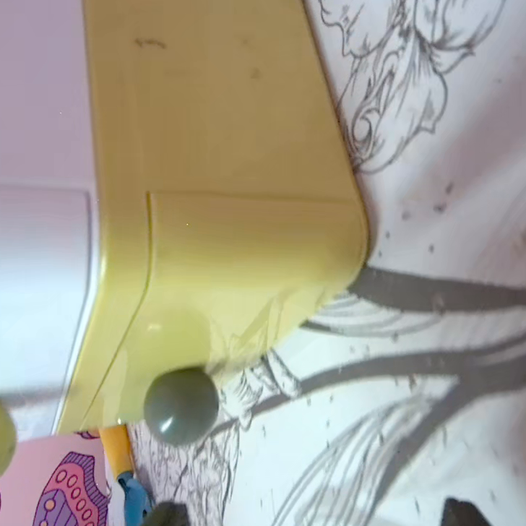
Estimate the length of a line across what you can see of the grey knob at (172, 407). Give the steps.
Actual size ≈ 2.8 cm
Edges: (144, 407), (219, 407)
Apparent size = 219 − 144 = 75 px
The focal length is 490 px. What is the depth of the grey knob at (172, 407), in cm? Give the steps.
Depth = focal length × actual size ÷ apparent size = 490 × 2.8 ÷ 75 = 18.3 cm
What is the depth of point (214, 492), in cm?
26.6
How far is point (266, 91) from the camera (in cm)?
14.4
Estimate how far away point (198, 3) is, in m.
0.144
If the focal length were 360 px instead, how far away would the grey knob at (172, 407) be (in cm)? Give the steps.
Depth = focal length × actual size ÷ apparent size = 360 × 2.8 ÷ 75 = 13.4 cm
